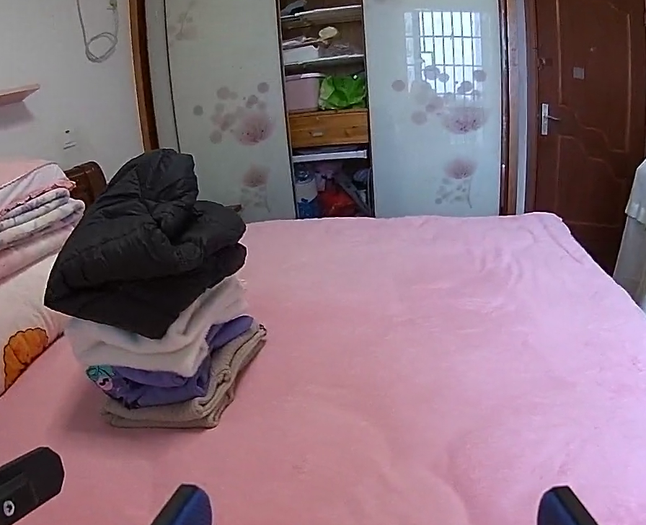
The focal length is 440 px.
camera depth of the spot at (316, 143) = 250 centimeters
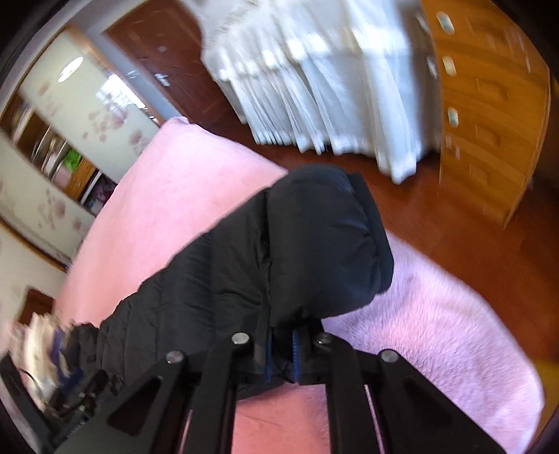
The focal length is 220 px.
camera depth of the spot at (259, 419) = 11 centimeters
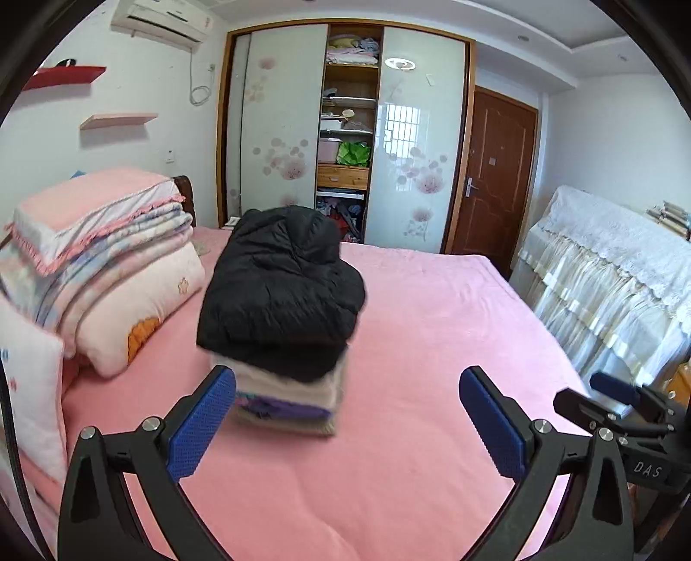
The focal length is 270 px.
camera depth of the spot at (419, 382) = 67 centimeters
